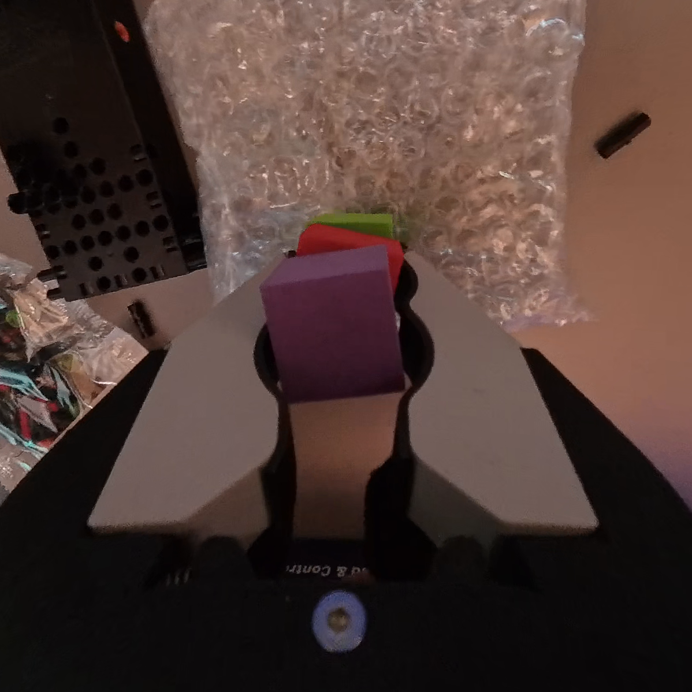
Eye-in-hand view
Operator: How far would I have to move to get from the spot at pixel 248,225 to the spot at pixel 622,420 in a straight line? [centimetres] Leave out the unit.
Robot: 15.8
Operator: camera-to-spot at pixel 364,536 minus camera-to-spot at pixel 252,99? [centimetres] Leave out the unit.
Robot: 9.1
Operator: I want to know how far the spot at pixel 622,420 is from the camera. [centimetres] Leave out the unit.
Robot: 18.3
